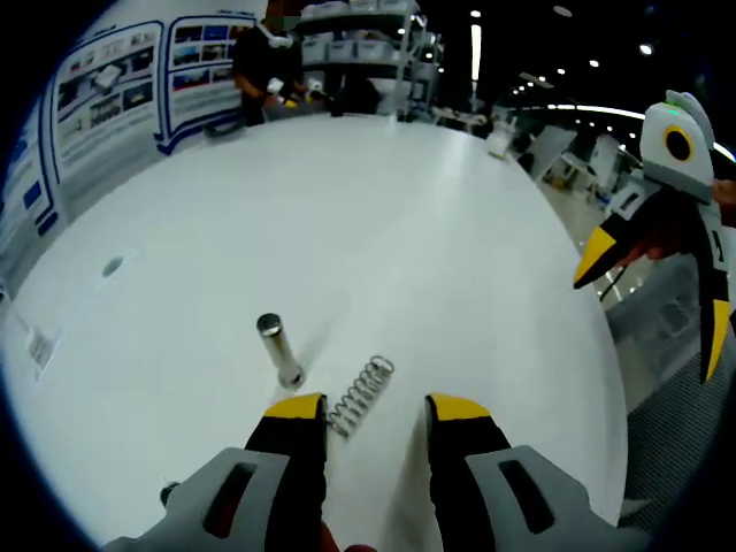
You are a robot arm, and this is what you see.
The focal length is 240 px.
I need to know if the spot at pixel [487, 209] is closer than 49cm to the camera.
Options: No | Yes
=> Yes
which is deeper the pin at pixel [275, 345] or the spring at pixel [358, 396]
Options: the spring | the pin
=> the spring
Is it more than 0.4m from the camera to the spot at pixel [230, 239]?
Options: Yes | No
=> No
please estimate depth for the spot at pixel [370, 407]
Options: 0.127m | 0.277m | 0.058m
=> 0.127m
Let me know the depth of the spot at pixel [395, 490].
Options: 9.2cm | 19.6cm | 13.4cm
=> 9.2cm
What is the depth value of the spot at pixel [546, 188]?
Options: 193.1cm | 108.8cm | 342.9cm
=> 342.9cm
